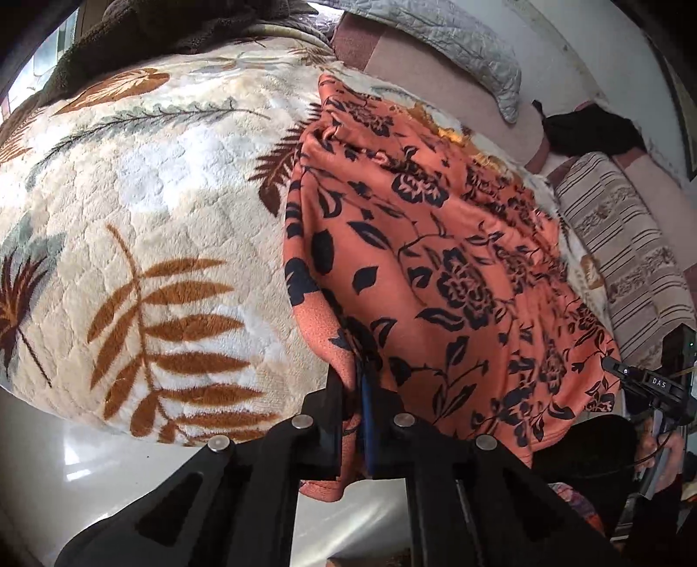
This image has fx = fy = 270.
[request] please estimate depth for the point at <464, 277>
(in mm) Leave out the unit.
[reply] 211
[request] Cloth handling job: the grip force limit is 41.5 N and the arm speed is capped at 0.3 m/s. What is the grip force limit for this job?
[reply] The grip force limit is 41.5 N.
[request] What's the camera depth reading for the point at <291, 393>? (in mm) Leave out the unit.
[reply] 138
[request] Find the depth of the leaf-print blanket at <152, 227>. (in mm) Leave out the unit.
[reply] 122
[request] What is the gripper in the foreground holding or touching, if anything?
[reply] It is gripping the edge of an orange cloth with a dark floral pattern.
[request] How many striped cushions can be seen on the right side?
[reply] One striped cushion
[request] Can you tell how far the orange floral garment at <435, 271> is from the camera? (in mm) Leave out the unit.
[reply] 198
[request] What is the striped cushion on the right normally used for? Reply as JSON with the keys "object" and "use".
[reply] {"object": "striped cushion", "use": "leaning or resting against while sitting or lying down"}
